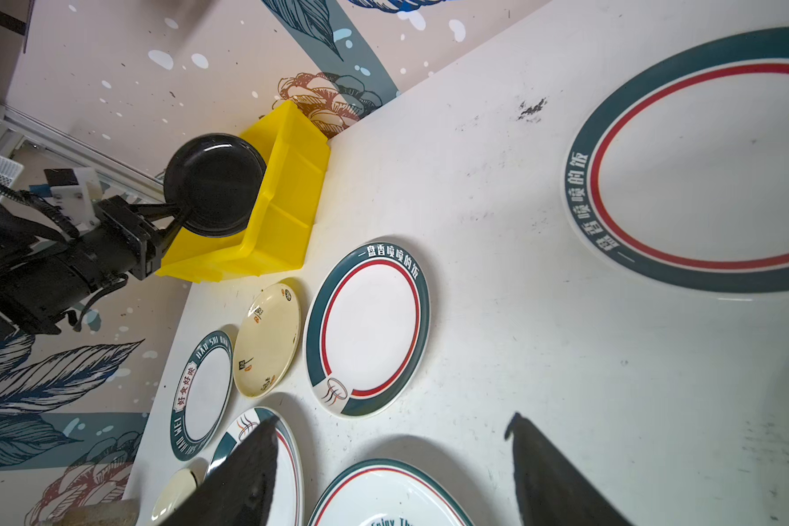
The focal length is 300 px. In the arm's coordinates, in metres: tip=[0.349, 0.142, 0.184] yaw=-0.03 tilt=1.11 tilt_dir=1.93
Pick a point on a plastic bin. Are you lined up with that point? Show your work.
Plastic bin: pixel (268, 249)
Spot straight below the gripper: (535, 436)
Error right in the image ~ -0.276 m
Error up in the image ~ 0.212 m
Image right, in the arm's axes = (cos(yaw), sin(yaw)) = (cos(-0.03), sin(-0.03)) = (1.000, -0.030)
Image up, in the arm's axes = (-sin(yaw), cos(yaw)) = (0.030, 1.000)
Move = error right * image right + error up * image up = -0.276 * (1.000, -0.030) + 0.212 * (0.030, 1.000) = (-0.270, 0.220) m
Target = tip + move = (0.349, 0.142) + (-0.270, 0.220) = (0.079, 0.362) m
Distance to move = sqrt((-0.270)**2 + 0.220**2) = 0.348 m
Lined up (within 0.02 m)? 0.348 >= 0.02, so no
